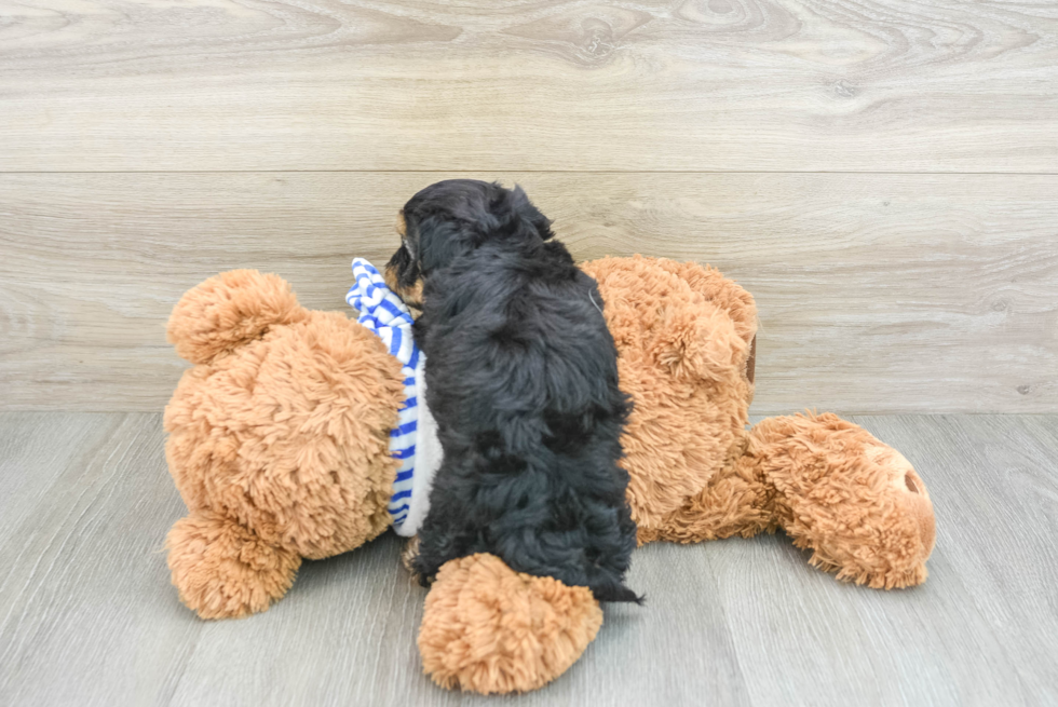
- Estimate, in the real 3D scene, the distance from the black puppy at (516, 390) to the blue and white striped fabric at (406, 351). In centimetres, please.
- I'd say 9.9 centimetres.
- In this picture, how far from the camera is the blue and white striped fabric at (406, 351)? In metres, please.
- Roughly 0.677 metres from the viewpoint.
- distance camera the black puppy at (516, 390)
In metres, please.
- I'd say 0.608 metres.
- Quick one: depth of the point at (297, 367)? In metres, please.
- Roughly 0.650 metres from the viewpoint.
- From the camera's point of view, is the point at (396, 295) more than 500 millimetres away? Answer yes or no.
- Yes.
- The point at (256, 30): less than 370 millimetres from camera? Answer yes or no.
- No.
